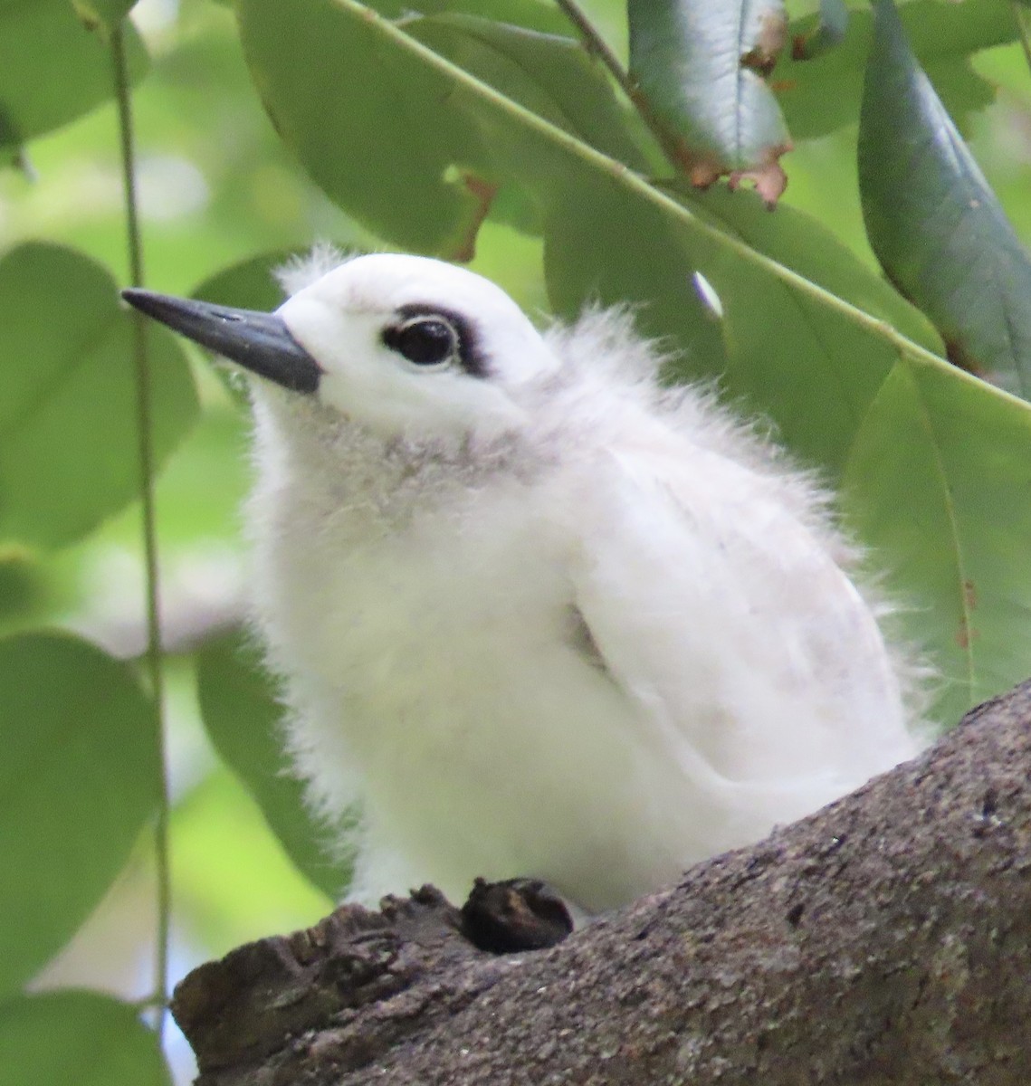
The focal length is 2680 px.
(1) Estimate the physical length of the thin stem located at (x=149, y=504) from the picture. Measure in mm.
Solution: 160
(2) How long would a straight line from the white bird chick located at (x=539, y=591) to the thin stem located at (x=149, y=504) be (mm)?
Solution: 77
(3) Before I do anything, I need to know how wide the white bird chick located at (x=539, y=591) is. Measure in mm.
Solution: 90
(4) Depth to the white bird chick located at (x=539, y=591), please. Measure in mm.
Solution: 383
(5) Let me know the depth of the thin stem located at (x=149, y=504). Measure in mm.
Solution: 427
